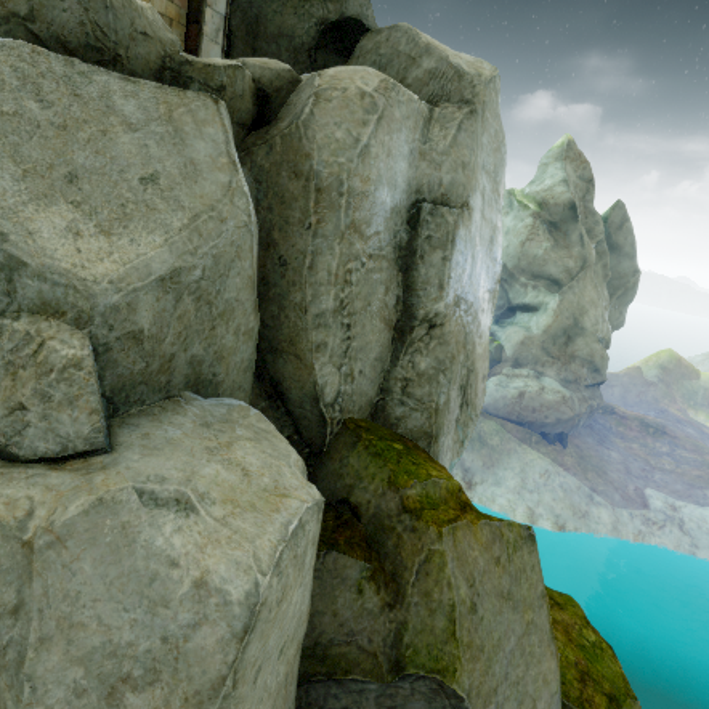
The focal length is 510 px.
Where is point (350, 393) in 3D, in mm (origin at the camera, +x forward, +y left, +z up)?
(10279, 113, -759)

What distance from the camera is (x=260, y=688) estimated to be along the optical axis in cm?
533

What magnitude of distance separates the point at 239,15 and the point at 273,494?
43.6ft

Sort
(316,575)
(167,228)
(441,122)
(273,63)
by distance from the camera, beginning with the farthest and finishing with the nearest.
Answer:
(441,122) → (273,63) → (316,575) → (167,228)

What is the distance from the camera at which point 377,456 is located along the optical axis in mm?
9359

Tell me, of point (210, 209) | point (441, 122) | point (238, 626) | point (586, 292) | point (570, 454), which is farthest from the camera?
point (586, 292)

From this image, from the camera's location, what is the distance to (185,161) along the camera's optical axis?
6.84 meters

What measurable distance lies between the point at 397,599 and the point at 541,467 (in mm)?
41388

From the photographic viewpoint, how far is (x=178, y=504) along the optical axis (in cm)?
499

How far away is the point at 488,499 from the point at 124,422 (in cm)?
4218

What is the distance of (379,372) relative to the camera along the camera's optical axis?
35.7 ft

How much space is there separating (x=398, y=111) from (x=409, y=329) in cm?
428

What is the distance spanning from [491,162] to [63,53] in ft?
33.1

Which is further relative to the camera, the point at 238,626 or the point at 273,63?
the point at 273,63

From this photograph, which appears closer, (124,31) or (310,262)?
(124,31)

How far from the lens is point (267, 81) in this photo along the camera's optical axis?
9.27 m

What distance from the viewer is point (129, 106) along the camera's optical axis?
6545 millimetres

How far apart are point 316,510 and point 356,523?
2.94 m

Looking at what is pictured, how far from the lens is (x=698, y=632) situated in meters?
35.9

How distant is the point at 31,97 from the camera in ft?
19.0

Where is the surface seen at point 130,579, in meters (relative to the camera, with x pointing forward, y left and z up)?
(4.63, 2.05, -2.04)

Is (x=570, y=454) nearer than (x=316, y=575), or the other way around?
(x=316, y=575)

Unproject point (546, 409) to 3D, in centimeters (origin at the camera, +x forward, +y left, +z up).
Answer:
(4806, -1721, -489)
